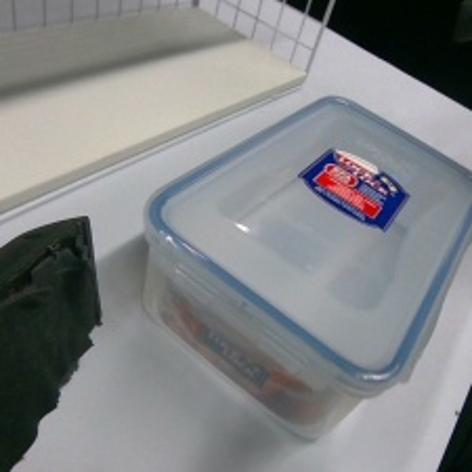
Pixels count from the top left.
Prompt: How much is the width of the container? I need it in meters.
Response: 0.124m

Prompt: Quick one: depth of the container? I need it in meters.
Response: 0.203m

